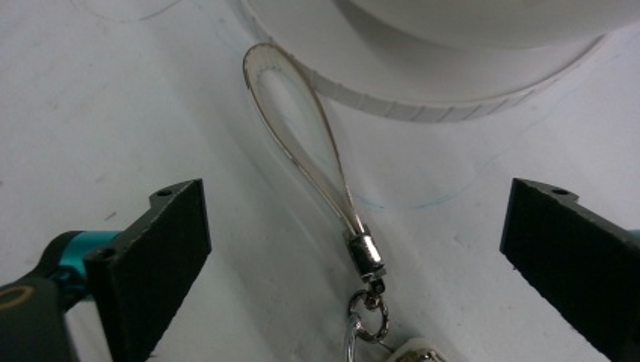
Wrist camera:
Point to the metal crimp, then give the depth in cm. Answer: (366, 255), 11.7 centimeters
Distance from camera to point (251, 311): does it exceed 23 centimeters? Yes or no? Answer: No.
